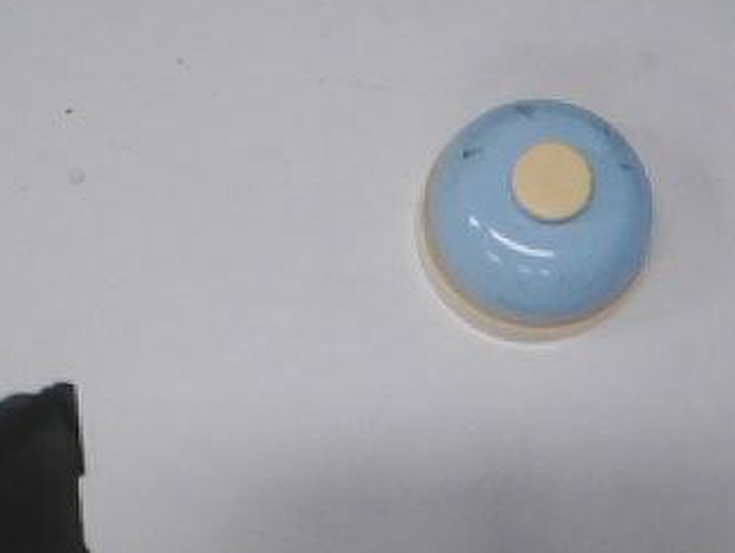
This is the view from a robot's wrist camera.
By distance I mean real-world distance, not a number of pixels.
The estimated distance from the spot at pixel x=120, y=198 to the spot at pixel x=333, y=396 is 0.080 m.
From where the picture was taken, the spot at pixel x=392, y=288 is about 0.302 m away.
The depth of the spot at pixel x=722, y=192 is 0.306 m.
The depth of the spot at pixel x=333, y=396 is 0.295 m.
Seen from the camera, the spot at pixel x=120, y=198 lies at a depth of 0.309 m.
